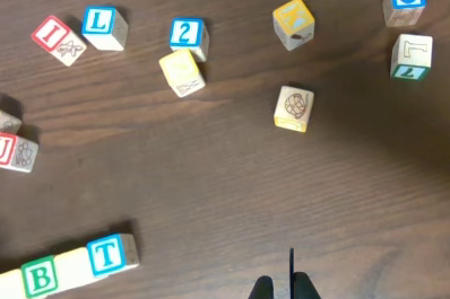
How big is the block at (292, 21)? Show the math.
Real size: about 4.1 cm
Opposite edges: (283, 5), (305, 43)
Apparent size = sqrt((305 - 283)^2 + (43 - 5)^2) = 44 px
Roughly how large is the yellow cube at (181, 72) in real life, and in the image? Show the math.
Real size: about 4.0 cm
Opposite edges: (172, 53), (191, 93)
Apparent size = sqrt((191 - 172)^2 + (93 - 53)^2) = 44 px
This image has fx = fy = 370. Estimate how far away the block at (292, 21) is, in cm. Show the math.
Depth = focal length * real size / apparent size = 370 * 4.1 / 44 = 34.5 cm
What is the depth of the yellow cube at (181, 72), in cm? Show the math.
Depth = focal length * real size / apparent size = 370 * 4.0 / 44 = 33.6 cm
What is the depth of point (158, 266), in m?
0.340
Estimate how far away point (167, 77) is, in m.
0.339
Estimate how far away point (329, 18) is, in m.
0.377
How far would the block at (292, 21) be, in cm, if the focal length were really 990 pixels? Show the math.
Depth = focal length * real size / apparent size = 990 * 4.1 / 44 = 92.2 cm
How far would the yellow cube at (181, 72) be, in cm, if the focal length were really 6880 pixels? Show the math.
Depth = focal length * real size / apparent size = 6880 * 4.0 / 44 = 625.5 cm
